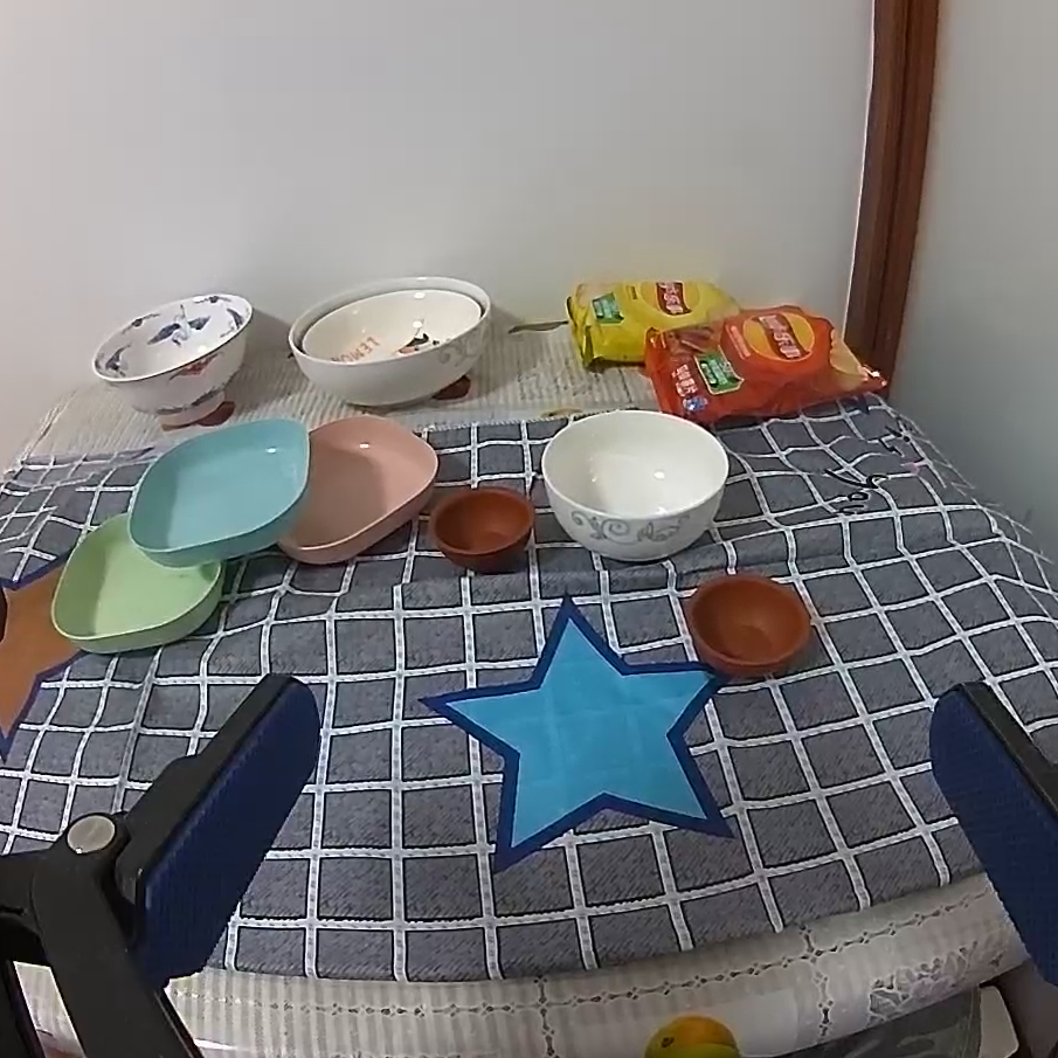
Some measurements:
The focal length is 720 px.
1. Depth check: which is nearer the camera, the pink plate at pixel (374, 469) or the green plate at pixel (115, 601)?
The green plate.
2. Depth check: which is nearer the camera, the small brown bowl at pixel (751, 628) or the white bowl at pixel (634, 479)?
The small brown bowl.
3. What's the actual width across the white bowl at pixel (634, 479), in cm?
Approx. 13 cm.
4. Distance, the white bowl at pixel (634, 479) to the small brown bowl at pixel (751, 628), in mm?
Approx. 148 mm.
